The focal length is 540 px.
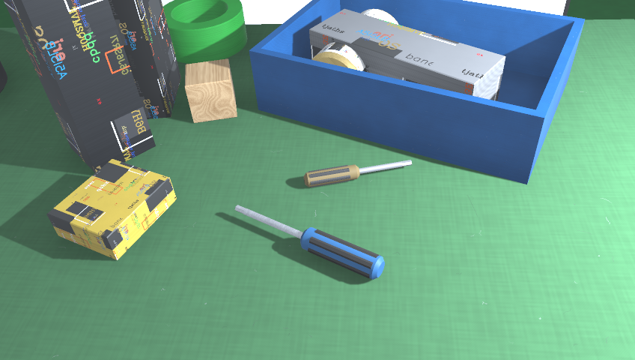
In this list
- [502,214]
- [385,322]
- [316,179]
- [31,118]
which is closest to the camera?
[385,322]

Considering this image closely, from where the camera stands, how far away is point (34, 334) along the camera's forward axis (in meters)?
0.411

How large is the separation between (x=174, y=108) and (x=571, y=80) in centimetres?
46.3

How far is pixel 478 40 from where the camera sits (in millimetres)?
643

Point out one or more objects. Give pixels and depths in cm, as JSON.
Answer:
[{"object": "block", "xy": [210, 91], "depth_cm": 58.5}, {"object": "screwdriver", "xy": [344, 173], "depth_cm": 51.0}, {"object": "box", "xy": [113, 208], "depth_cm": 46.9}]

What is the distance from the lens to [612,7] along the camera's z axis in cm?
225.0

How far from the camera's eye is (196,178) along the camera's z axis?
0.537 metres

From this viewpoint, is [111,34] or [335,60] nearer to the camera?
[111,34]

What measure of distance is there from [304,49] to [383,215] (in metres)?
0.268

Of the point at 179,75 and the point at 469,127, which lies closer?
the point at 469,127

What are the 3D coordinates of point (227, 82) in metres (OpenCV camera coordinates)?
(-0.097, -0.105, 0.581)

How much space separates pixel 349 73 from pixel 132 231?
24.7 centimetres

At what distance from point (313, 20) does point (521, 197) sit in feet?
1.075

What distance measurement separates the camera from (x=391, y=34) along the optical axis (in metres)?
0.583

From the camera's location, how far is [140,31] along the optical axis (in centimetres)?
54.9

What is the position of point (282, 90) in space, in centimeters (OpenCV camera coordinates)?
(-3.7, -9.6, 58.3)

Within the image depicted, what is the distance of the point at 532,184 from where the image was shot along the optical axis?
50.2 centimetres

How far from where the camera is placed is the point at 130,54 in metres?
0.565
